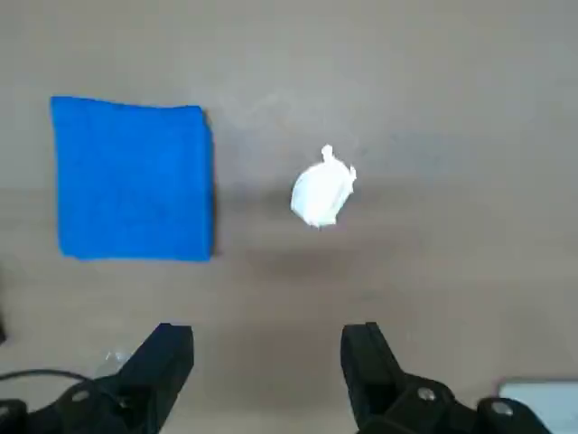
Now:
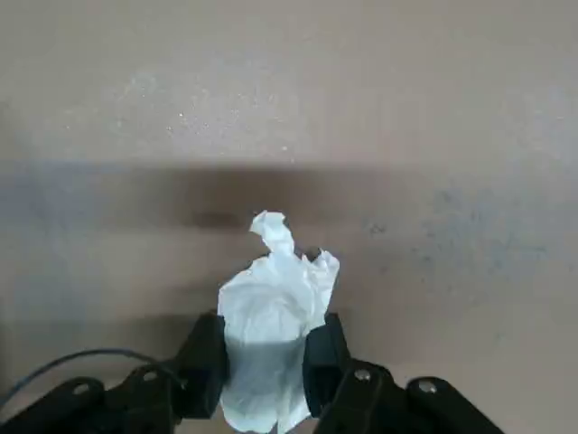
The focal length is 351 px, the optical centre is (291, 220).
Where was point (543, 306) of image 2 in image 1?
[442, 186]
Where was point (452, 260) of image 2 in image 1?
[398, 165]
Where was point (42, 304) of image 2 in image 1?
[236, 184]
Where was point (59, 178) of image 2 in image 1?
[243, 135]
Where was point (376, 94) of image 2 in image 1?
[361, 97]
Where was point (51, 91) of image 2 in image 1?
[241, 104]
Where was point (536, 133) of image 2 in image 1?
[432, 108]
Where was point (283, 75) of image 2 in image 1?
[324, 92]
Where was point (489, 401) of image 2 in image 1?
[421, 230]
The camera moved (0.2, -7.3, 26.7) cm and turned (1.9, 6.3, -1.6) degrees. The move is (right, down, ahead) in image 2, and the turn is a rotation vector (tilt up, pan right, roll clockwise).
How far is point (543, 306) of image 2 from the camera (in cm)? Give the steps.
Same point in image 1: (442, 186)
Lens distortion: small
Corrected for the turn = (442, 186) rotated by (-1.9, -6.3, 1.6) degrees = (399, 202)
Parallax in x = 399 - 543 = -144 px
Pixels from centre = 399 - 291 = 108 px
Depth = (focal length · move right - pixels from centre · move ahead) / parallax = (351 · 0.2 - 108 · 26.7) / (-144) = (70.2 - 2883.6) / (-144) = -2813.4 / (-144) = 19.5 cm
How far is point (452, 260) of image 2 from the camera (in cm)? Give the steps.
Same point in image 1: (398, 165)
Lens distortion: small
Corrected for the turn = (398, 165) rotated by (-1.9, -6.3, 1.6) degrees = (358, 181)
Parallax in x = 358 - 452 = -94 px
Pixels from centre = 358 - 291 = 67 px
Depth = (focal length · move right - pixels from centre · move ahead) / parallax = (351 · 0.2 - 67 · 26.7) / (-94) = (70.2 - 1788.9) / (-94) = -1718.7 / (-94) = 18.3 cm
